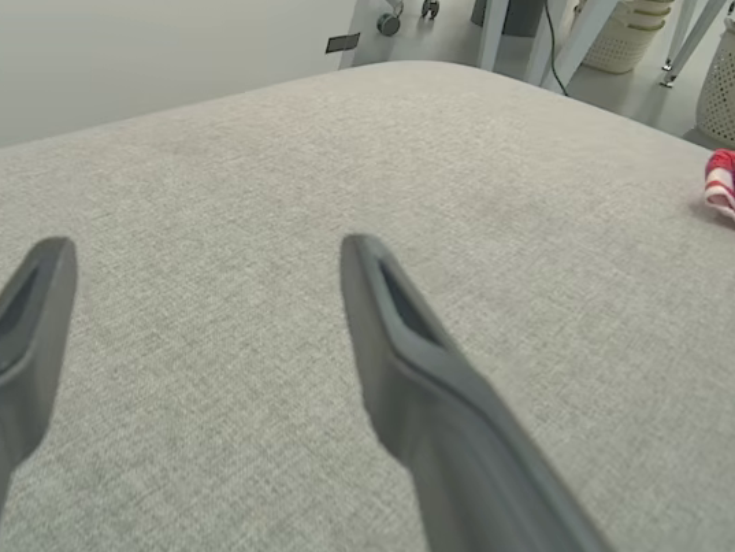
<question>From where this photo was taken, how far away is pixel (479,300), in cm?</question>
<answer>26.2 cm.</answer>
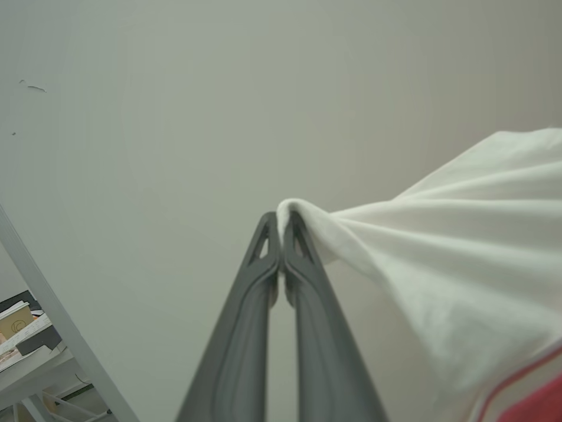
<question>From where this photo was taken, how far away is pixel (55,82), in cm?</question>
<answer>32.3 cm.</answer>
